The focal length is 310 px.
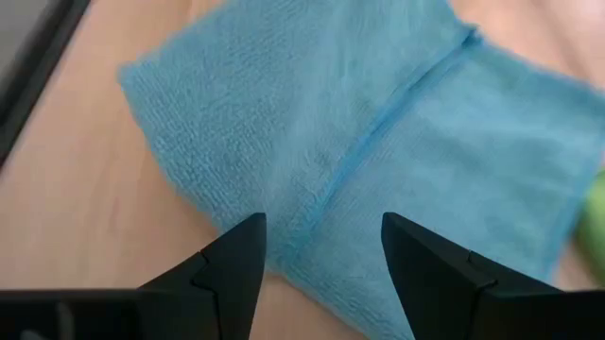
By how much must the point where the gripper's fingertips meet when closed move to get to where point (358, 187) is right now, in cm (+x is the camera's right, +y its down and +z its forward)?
(1.7, -1.1, 3.5)

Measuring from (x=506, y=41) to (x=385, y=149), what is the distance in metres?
0.154

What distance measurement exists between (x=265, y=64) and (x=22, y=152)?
11.9 cm

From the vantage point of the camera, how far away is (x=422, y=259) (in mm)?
79

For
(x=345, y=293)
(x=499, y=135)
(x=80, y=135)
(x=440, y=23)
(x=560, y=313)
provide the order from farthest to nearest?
(x=440, y=23), (x=499, y=135), (x=80, y=135), (x=345, y=293), (x=560, y=313)

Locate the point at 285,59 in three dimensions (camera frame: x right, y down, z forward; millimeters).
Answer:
(-8, -60, 161)

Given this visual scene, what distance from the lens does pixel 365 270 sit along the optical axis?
12.8 centimetres

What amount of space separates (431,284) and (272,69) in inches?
4.92

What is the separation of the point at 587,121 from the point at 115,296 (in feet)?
0.798

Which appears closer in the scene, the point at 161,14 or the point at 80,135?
the point at 80,135

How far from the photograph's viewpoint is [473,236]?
0.142 meters

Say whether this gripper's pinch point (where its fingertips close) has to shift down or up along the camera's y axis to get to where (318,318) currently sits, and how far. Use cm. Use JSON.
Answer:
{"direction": "down", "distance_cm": 3.9}

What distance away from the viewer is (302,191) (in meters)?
0.134

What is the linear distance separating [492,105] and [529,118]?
0.073 feet

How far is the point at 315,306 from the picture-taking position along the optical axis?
4.79 inches

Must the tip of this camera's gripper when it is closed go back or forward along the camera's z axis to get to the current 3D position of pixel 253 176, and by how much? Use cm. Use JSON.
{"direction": "forward", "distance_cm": 2.5}

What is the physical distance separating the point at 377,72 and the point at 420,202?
2.94 inches

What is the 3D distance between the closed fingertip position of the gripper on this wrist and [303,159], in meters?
0.040

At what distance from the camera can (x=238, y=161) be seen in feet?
0.448

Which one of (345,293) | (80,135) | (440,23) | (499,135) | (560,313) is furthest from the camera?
(440,23)

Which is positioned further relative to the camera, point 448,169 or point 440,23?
point 440,23

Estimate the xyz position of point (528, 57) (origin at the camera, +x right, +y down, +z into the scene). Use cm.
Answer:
(16.5, -8.3, 21.7)

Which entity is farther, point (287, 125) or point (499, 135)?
point (499, 135)

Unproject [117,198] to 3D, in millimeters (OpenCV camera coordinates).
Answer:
(-80, 12, 132)

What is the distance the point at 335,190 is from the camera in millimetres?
139

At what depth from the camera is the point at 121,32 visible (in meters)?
0.178

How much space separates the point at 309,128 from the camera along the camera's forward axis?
0.147 m
